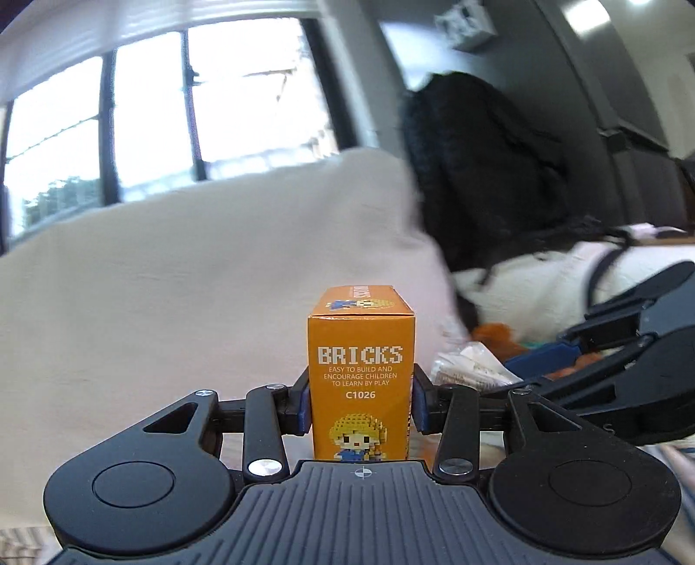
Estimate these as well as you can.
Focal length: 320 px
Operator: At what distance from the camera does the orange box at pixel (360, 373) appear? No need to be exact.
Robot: 4 inches
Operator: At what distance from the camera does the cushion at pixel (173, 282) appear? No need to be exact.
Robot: 17 inches
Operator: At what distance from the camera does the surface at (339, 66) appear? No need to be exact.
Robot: 40 inches
